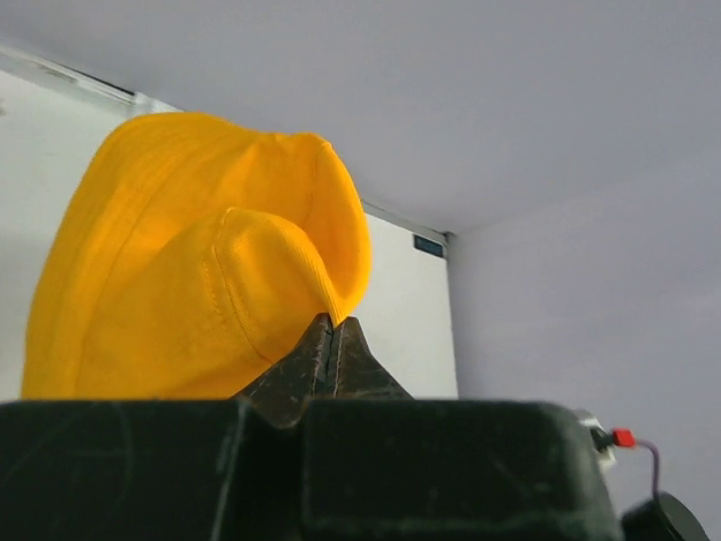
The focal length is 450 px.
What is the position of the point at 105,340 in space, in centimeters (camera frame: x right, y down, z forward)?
(-10.5, 2.9, 18.4)

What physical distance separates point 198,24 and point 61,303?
44.9 centimetres

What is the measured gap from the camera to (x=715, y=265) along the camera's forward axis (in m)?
0.733

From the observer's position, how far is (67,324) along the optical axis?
0.181 metres

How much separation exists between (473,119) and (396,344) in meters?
0.417

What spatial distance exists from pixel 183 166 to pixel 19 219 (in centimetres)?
39.0

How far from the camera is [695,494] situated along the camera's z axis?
0.690 m

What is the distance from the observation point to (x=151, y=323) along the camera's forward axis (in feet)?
0.597

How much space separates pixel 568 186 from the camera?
2.909ft

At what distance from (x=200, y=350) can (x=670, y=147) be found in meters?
0.863

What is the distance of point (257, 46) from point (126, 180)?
0.417m

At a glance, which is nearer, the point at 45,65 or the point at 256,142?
the point at 256,142

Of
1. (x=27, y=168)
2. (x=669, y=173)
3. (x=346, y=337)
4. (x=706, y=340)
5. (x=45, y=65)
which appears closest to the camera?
(x=346, y=337)

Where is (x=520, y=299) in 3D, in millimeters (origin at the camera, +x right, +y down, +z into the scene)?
(338, 61, 957)

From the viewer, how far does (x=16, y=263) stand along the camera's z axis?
464 mm

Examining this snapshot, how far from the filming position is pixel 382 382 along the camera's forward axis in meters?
0.089

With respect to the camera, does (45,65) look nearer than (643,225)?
Yes

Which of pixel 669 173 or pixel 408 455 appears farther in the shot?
pixel 669 173

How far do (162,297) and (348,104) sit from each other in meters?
0.538

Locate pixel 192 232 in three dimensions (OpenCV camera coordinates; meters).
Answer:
(-0.068, -0.015, 0.183)

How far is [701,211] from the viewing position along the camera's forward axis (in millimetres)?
763

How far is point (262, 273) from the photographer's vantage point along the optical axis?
0.550ft

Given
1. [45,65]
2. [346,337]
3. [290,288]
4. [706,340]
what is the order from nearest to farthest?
[346,337] < [290,288] < [45,65] < [706,340]
